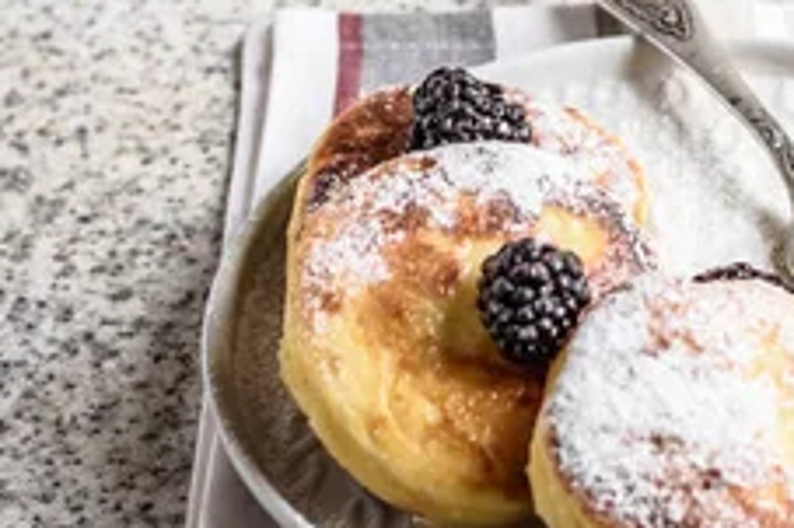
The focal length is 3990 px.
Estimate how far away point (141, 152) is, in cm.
92.1
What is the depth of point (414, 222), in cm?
80.8
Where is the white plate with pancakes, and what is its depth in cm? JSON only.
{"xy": [715, 215], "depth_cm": 87.4}
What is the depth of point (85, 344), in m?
0.866
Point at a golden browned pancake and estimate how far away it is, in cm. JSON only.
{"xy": [424, 309], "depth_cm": 79.5}
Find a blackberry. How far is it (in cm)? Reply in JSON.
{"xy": [529, 298], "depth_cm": 78.1}
